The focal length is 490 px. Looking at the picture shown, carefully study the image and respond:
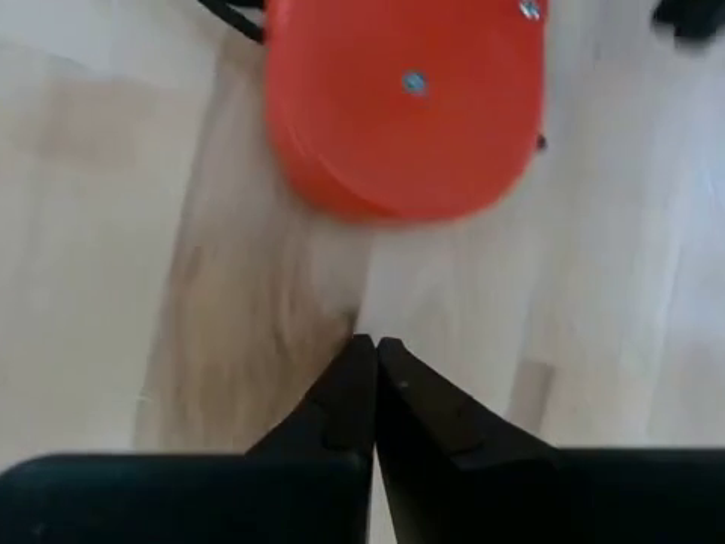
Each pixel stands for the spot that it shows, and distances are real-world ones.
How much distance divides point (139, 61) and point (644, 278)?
140 millimetres

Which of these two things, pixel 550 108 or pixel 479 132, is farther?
pixel 550 108

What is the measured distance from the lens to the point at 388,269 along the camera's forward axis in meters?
0.118

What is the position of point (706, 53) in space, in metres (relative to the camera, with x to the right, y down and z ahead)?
(0.099, -0.063, 0.147)

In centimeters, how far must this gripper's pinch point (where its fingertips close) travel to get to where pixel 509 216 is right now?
5.2

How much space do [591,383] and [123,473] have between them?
0.129 m

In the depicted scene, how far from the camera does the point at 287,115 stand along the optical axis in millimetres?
90

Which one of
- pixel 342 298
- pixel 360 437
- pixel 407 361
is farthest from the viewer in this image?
pixel 342 298

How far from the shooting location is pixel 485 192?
4.01 inches

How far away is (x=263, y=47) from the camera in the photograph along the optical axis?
0.361ft

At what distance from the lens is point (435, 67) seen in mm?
99

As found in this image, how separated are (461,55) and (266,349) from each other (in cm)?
7.5

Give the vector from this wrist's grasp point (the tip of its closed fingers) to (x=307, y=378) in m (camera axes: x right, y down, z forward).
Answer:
(-0.016, 0.004, 0.003)

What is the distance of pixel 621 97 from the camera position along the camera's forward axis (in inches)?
5.43

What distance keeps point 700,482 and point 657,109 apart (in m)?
0.135

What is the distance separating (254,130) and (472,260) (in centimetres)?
6.1

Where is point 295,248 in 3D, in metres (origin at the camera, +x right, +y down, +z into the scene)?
(-0.016, -0.005, 0.112)

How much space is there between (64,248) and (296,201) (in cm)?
5.0

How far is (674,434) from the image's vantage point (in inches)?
5.61

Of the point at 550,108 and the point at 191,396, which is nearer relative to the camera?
the point at 191,396

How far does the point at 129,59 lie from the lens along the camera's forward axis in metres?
0.102

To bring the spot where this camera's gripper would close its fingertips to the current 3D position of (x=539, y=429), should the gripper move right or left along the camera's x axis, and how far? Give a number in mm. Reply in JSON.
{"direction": "right", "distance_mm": 43}

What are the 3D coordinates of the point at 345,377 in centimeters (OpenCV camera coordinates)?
(-0.3, 1.7, 8.1)

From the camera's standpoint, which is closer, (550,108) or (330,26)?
(330,26)

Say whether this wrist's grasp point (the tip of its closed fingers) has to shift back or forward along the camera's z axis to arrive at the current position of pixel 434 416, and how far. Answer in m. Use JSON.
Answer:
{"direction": "back", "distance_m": 0.041}

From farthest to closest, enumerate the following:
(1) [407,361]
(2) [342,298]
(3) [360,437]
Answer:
(2) [342,298], (1) [407,361], (3) [360,437]

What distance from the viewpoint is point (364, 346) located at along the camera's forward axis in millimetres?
97
